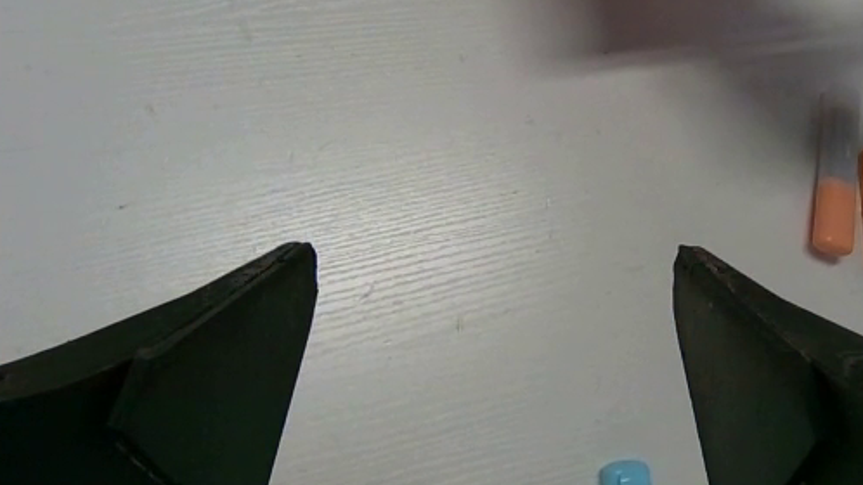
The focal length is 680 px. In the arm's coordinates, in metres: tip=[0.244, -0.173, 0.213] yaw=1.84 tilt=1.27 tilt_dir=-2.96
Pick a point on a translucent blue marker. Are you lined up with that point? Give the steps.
Translucent blue marker: at (626, 480)
Spot straight below the gripper: (392, 364)
Error right in the image ~ 0.113 m
Error up in the image ~ -0.052 m
Image right, in the arm's axes = (cos(yaw), sin(yaw)) = (cos(1.84), sin(1.84)) = (-0.266, 0.964)
Image up, in the arm's axes = (-sin(yaw), cos(yaw)) = (-0.964, -0.266)
Move = error right * image right + error up * image up = 0.113 * (-0.266, 0.964) + (-0.052) * (-0.964, -0.266) = (0.020, 0.123) m
Goal = tip + move = (0.244, -0.173) + (0.020, 0.123) = (0.264, -0.050) m
Length of the move = sqrt(0.020**2 + 0.123**2) = 0.125 m
Lined up (within 0.02 m)? 0.125 >= 0.02, so no
